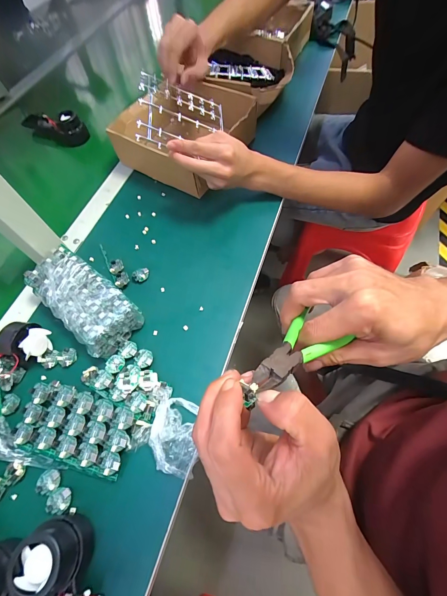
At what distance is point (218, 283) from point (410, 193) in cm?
35.6

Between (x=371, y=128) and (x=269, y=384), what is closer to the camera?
(x=269, y=384)

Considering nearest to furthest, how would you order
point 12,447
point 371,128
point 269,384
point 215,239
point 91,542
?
point 269,384, point 91,542, point 12,447, point 215,239, point 371,128

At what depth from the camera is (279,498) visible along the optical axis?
0.17 m

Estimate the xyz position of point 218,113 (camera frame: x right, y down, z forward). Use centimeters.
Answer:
(-0.9, -32.3, 48.6)

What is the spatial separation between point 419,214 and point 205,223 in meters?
0.58

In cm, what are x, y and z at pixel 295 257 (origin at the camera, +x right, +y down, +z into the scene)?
(27.3, -15.3, 104.8)

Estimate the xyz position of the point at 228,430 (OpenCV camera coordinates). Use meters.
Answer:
(0.003, 0.080, 0.167)

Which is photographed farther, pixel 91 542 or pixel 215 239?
pixel 215 239

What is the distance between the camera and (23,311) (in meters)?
0.42

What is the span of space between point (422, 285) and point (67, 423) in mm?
391

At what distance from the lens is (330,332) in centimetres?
21.6

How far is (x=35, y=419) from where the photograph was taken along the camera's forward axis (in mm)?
334

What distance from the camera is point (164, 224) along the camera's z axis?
480mm

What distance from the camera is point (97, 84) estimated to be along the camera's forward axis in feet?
3.40

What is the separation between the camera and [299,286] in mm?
236

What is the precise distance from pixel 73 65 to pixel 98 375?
126.3 centimetres

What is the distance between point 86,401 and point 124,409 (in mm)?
48

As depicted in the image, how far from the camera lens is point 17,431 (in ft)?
1.09

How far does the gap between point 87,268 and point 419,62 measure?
0.74 metres

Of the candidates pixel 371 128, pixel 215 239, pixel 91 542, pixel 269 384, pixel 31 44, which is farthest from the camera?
pixel 31 44

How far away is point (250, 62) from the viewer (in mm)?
632

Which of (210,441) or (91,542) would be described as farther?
(91,542)
